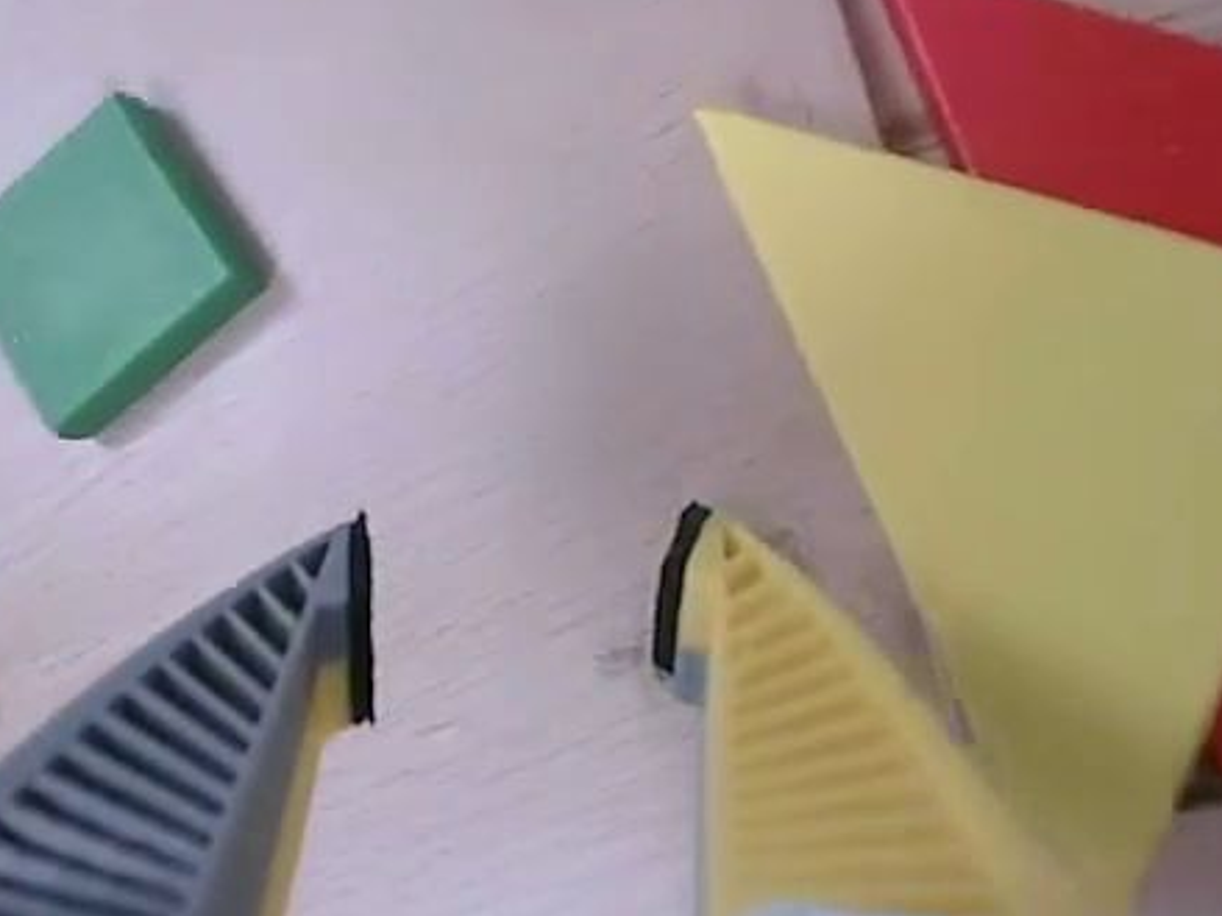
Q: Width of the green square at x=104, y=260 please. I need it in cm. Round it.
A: 4 centimeters
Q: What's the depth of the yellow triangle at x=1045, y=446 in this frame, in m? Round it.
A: 0.14 meters
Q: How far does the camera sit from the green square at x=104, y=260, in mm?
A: 176 millimeters
